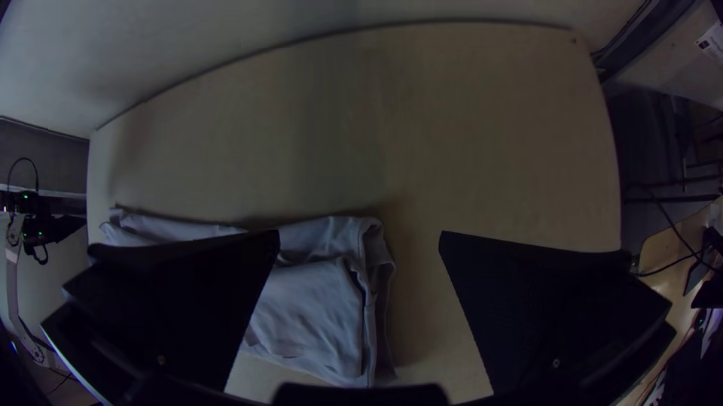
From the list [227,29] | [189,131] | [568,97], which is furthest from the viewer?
[189,131]

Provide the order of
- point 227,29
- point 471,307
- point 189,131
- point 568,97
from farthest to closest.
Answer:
point 189,131, point 227,29, point 568,97, point 471,307

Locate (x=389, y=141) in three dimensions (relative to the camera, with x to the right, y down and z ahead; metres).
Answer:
(0.031, -0.031, 0.269)

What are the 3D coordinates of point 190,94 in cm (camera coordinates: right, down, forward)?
(-27.7, -12.7, 34.5)

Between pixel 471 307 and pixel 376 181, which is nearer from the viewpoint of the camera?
pixel 471 307

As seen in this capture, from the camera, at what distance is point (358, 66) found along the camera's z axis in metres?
0.286

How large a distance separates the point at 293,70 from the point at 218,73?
139 millimetres

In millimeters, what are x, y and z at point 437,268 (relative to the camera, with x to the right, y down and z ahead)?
(79, 100, 245)

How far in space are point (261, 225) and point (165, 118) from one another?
0.284 metres

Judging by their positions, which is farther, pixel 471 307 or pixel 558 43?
pixel 558 43

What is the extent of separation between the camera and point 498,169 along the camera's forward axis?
242mm

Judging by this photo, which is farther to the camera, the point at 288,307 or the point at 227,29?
the point at 227,29

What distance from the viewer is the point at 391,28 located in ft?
0.931

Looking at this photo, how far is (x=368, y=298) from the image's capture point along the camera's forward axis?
0.743ft

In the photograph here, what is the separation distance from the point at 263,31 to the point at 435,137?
0.263m

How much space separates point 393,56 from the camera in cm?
27.9

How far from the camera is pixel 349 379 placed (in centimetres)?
21.0

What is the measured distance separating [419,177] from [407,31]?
0.585 feet

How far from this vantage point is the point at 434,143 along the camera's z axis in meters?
0.259

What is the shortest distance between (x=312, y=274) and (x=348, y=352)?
3.64 inches

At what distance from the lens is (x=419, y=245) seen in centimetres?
25.2

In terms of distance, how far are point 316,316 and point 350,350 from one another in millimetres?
51

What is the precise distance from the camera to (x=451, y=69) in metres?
0.263
